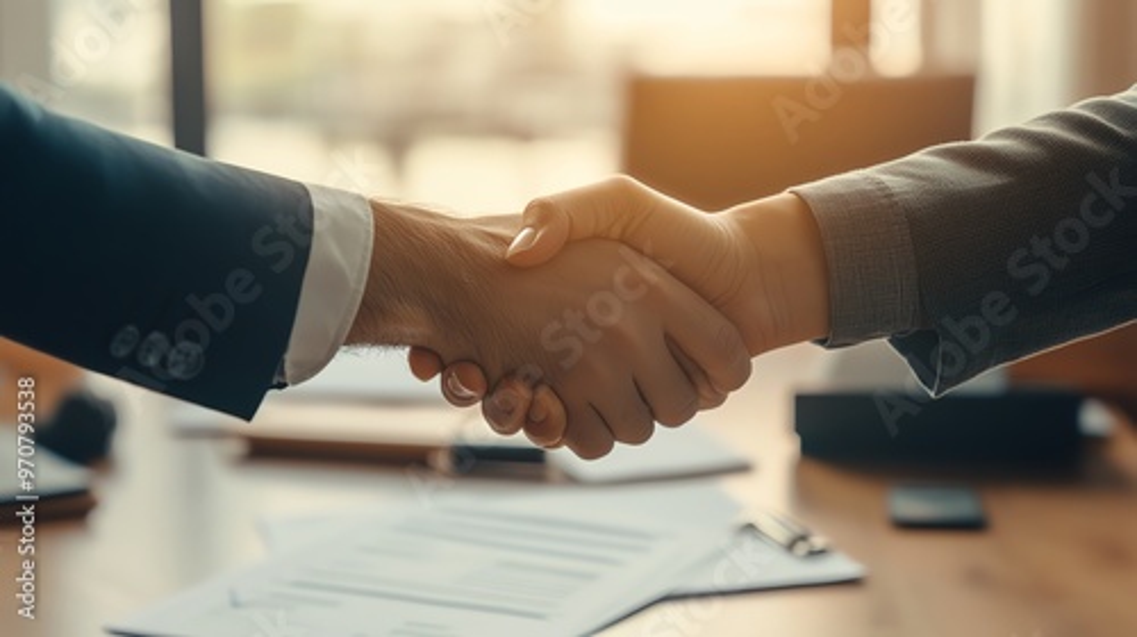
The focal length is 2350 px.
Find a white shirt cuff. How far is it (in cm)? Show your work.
Position in the image: (330, 280)
Edges: (303, 381), (349, 194)
Apparent size = sqrt((349 - 303)**2 + (381 - 194)**2) = 193 px
Physical size ~ 8.5 cm
Distance = focal length * physical size / apparent size = 2350 * 8.5 / 193 = 103.5 cm
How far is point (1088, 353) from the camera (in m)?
1.373
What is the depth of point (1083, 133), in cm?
112.9
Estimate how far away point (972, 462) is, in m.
1.184
